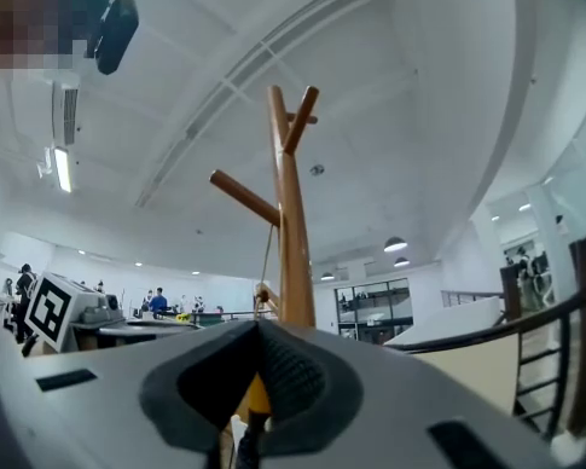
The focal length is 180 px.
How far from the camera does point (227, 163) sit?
2.948 meters

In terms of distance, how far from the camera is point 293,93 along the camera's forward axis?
76.58 inches

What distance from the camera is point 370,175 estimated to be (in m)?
3.663

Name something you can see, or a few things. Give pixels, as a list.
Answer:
- handle [251,395]

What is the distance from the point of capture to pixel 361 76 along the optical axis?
5.860ft

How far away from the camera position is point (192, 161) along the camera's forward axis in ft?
8.941

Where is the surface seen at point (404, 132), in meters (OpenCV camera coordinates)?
(1.912, -1.651, 2.653)

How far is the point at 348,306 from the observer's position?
304.12 inches

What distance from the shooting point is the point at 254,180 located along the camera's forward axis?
3.502 m

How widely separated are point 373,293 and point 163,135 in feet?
28.240

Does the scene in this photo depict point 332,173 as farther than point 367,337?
No

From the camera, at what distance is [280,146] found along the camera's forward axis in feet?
0.795

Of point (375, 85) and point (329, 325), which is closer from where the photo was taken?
point (375, 85)

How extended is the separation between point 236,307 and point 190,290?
6.959 ft

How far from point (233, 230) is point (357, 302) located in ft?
19.648

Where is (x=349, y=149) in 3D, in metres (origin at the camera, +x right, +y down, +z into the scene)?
(1.012, -1.446, 2.971)

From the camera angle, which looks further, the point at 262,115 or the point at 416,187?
the point at 416,187

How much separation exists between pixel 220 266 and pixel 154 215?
91.89 inches
